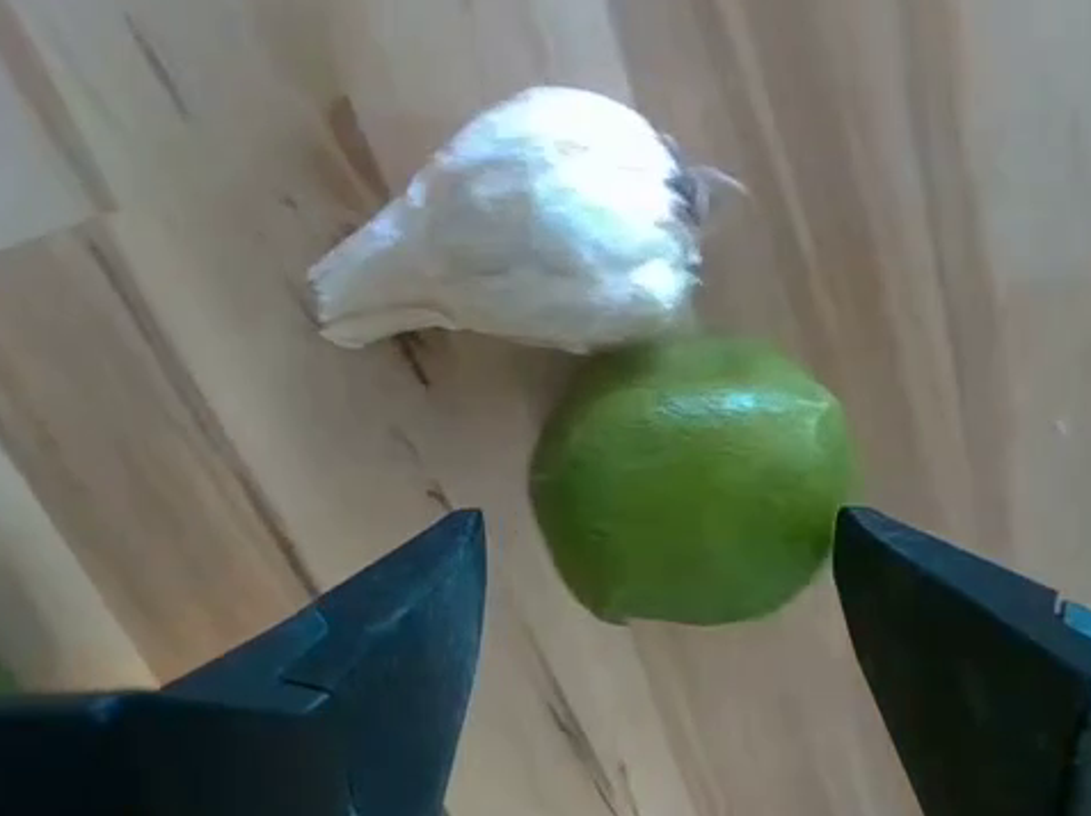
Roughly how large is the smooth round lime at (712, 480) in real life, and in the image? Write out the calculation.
True span ≈ 4.9 cm
Opposite edges: (529, 480), (851, 480)
Span in the image = 851 - 529 = 322 px
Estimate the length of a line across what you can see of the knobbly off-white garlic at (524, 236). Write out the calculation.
True span ≈ 3.4 cm
Opposite edges: (522, 340), (527, 89)
Span in the image = √((527 - 522)² + (340 - 89)²) = 251 px
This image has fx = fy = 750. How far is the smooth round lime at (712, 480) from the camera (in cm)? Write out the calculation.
Depth = focal length · true span / span in the image = 750 · 4.9 / 322 = 11.4 cm
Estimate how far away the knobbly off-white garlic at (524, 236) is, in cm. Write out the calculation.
Depth = focal length · true span / span in the image = 750 · 3.4 / 251 = 10.2 cm
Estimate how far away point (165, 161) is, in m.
0.123
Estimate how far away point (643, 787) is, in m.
0.177
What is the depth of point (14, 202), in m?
0.124
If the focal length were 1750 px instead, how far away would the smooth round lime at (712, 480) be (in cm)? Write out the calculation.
Depth = focal length · true span / span in the image = 1750 · 4.9 / 322 = 26.6 cm
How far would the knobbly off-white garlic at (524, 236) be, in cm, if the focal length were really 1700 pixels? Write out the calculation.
Depth = focal length · true span / span in the image = 1700 · 3.4 / 251 = 23.0 cm
